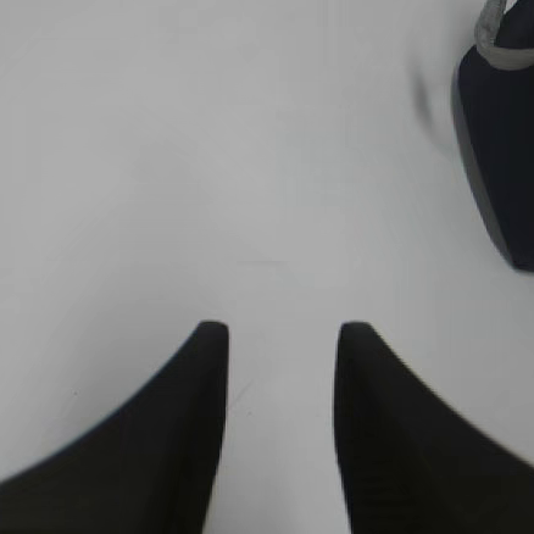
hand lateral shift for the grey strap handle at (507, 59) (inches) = 5.9 to the right
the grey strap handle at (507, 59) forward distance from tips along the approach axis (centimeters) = 31.6
